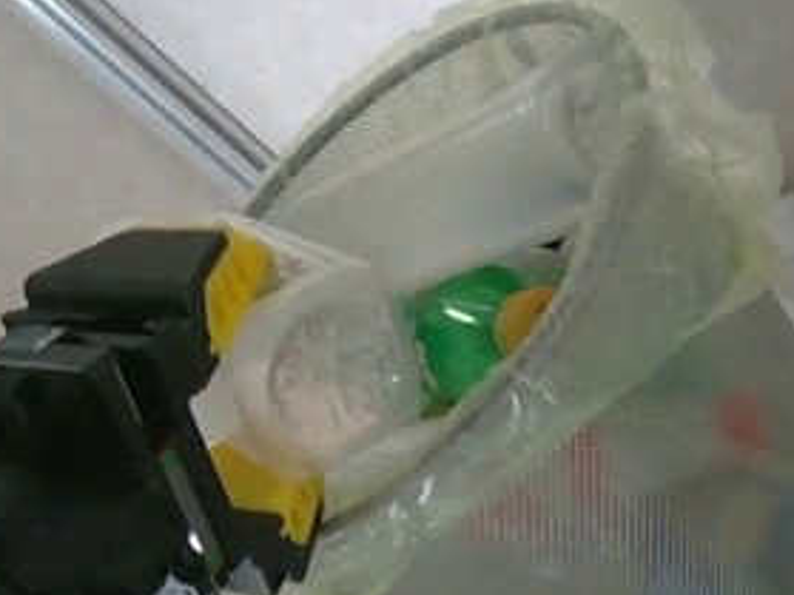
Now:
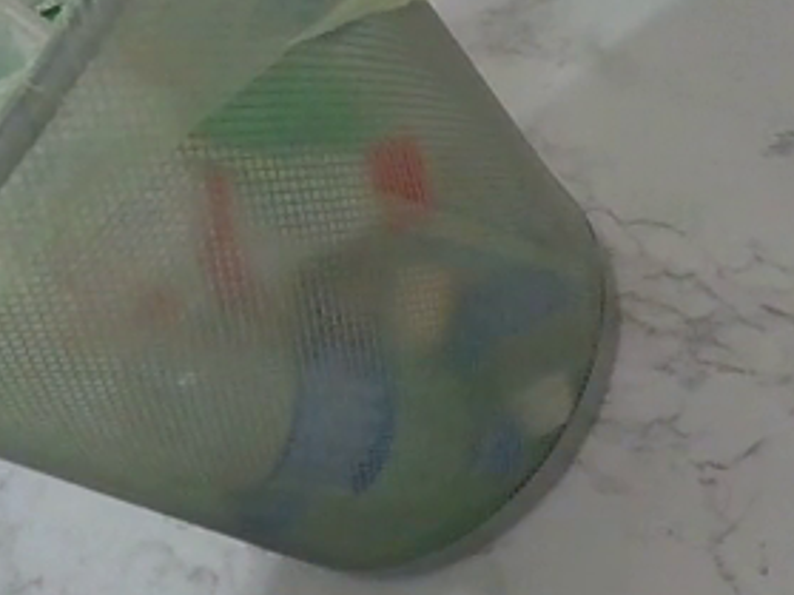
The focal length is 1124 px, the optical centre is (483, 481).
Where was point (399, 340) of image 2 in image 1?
[733, 558]
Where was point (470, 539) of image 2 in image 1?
out of view
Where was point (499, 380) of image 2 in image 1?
out of view
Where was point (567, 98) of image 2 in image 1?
out of view
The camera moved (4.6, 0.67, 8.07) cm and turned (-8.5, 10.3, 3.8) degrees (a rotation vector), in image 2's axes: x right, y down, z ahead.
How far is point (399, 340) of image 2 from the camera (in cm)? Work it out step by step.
Match in image 1: (733, 558)
Lens distortion: small
With the camera's turn undone = (733, 558) rotated by (8.5, -10.3, -3.8) degrees = (526, 381)
Disparity in x = 526 - 399 = 127 px
Pixels from centre = 526 - 483 = 43 px
Depth = (focal length × move right - pixels from centre × move ahead) / disparity = (1124 × 4.6 - 43 × 8.07) / 127 = (5170.4 - 347.01) / 127 = 4823.39 / 127 = 38.0 cm
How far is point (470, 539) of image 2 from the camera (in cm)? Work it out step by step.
Match in image 1: out of view, so can't triangulate
Depth by eye ≈ 49.3 cm
